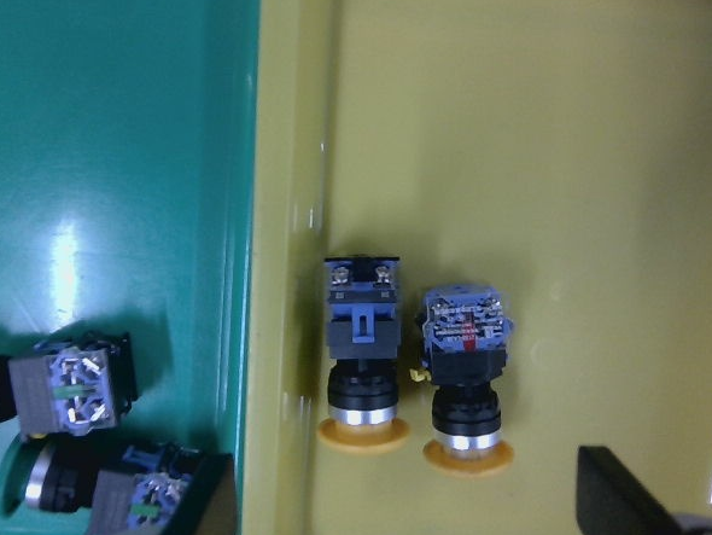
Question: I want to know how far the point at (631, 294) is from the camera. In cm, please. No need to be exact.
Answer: 25cm.

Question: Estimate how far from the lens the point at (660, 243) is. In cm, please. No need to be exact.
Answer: 25cm or so.

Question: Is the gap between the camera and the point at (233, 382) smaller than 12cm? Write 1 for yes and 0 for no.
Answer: 0

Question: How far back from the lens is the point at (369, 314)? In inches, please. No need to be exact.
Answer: 8in or so.

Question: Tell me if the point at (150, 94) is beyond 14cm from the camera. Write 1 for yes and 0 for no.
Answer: 1

